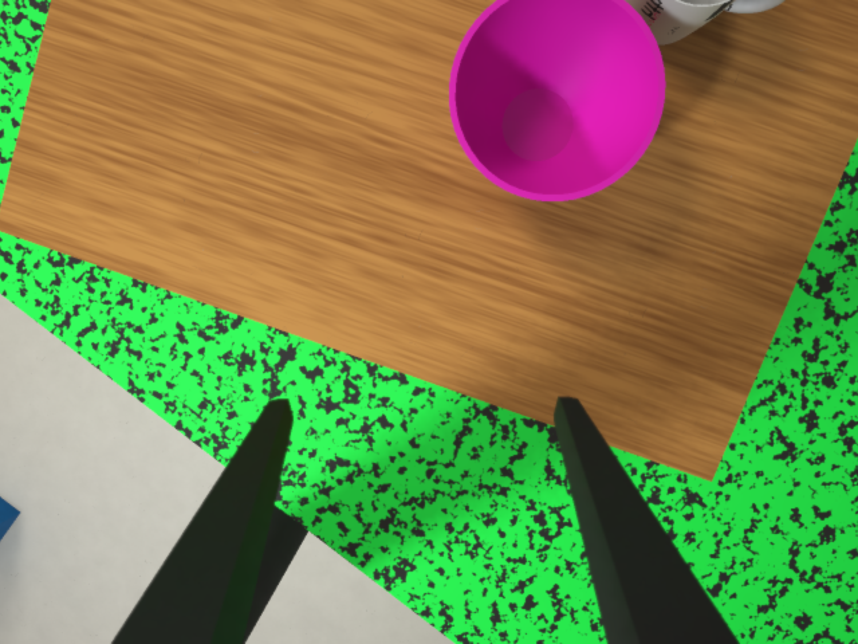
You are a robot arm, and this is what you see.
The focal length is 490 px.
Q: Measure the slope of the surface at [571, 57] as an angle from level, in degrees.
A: Approximately 56°.
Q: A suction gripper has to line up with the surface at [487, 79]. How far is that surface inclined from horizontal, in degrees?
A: Approximately 57°.
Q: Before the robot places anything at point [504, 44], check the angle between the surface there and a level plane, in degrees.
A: Approximately 61°.
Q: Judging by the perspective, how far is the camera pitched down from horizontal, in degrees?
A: Approximately 84°.
